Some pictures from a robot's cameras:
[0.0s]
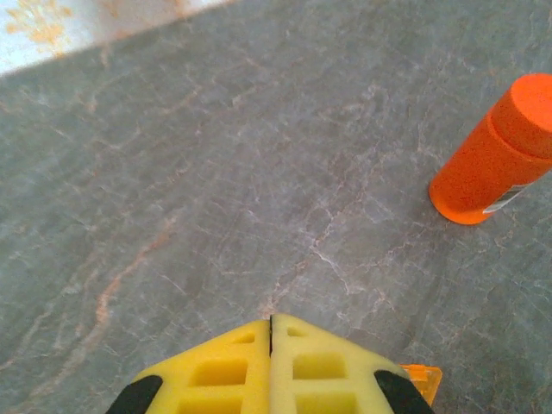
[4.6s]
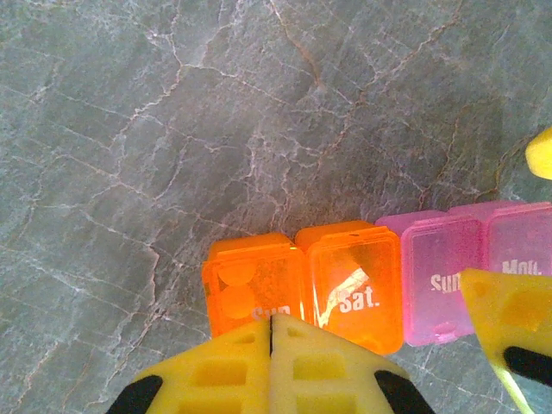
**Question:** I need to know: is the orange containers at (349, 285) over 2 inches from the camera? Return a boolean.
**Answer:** true

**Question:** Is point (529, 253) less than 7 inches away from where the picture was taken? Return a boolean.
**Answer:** true

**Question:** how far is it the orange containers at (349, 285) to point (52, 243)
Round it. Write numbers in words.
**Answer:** four inches

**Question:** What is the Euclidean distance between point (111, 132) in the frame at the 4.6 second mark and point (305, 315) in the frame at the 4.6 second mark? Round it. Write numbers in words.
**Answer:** three inches

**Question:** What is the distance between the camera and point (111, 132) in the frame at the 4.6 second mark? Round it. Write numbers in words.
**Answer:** four inches

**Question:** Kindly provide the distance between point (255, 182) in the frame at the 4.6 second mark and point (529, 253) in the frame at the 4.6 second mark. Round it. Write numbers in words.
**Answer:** four inches

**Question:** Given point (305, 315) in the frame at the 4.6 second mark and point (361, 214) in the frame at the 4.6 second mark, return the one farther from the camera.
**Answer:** point (361, 214) in the frame at the 4.6 second mark

